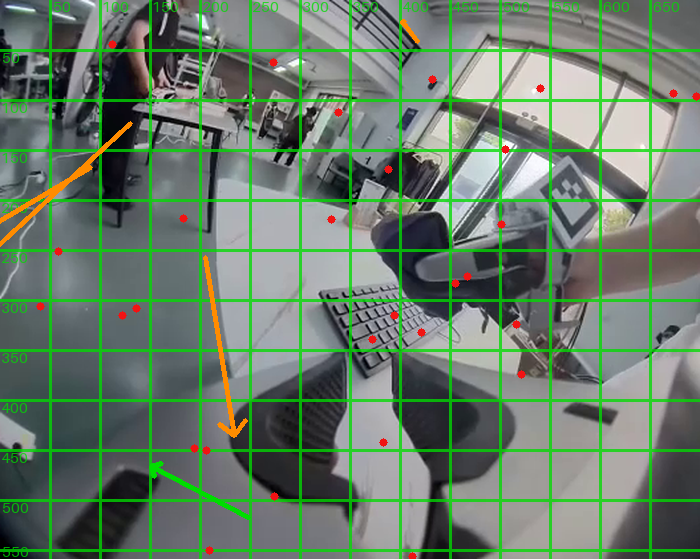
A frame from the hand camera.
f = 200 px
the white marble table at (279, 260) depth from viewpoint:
31.1 centimetres
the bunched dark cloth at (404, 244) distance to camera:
18.5 centimetres
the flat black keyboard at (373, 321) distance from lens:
28.2 centimetres
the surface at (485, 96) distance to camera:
211.4 centimetres
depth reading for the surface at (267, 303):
24.3 centimetres
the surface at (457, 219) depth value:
274.4 centimetres
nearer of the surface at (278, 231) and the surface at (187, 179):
the surface at (278, 231)
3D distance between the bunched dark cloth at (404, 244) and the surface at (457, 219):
315.4 centimetres
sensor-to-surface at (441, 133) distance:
281.1 centimetres
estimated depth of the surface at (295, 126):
355.5 centimetres
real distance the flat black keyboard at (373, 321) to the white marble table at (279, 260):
17.4 centimetres
